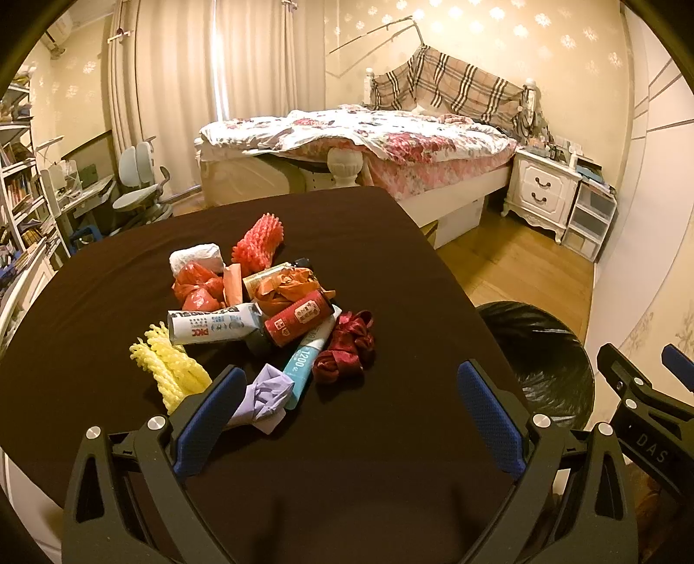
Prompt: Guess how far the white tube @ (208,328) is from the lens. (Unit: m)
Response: 0.163

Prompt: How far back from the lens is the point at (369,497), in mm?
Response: 114

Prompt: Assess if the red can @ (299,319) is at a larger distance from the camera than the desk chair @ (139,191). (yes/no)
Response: No.

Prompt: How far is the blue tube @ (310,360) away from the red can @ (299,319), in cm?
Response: 3.0

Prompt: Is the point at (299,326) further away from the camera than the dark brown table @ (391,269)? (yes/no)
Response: No.

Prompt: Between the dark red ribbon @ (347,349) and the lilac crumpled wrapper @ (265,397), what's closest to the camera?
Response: lilac crumpled wrapper

